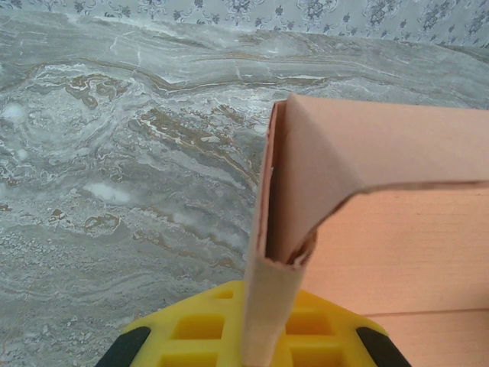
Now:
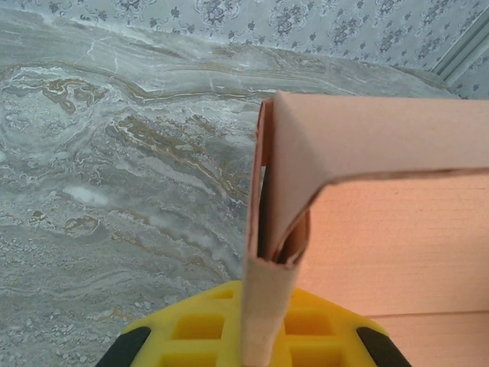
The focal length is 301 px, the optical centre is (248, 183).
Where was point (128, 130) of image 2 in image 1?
[151, 123]
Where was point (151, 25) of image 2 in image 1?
[175, 18]
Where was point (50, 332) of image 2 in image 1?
[66, 341]
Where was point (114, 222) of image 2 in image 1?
[136, 220]
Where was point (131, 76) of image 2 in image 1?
[155, 68]
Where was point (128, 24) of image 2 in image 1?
[152, 18]
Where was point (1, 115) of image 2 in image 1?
[25, 113]
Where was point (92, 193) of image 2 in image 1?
[113, 189]
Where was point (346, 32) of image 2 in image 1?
[384, 10]
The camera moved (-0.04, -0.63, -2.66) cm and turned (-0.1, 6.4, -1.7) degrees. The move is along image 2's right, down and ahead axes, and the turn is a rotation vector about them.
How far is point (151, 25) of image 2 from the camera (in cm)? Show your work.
Match in image 1: (175, 18)
Lens distortion: small
With the camera's turn undone = (175, 18) rotated by (0.1, -6.4, 1.7) degrees = (143, 9)
Shift in y = 9 - 25 = -16 px
Pixels from centre = 9 - 183 = -174 px
Depth = (focal length · move down - pixels from centre · move ahead) / shift = (301 · (-0.63) - (-174) · (-2.66)) / (-16) = (-189.63 - 462.84) / (-16) = -652.47 / (-16) = 40.8 cm
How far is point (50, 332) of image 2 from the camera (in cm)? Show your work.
Match in image 1: (66, 341)
Lens distortion: small
With the camera's turn undone = (66, 341) rotated by (0.1, -6.4, 1.7) degrees = (12, 347)
Shift in x = 12 - 50 = -38 px
Pixels from centre = 12 - 248 = -236 px
Depth = (focal length · move right - pixels from centre · move ahead) / shift = (301 · (-0.04) - (-236) · (-2.66)) / (-38) = (-12.04 - 627.76) / (-38) = -639.8 / (-38) = 16.8 cm
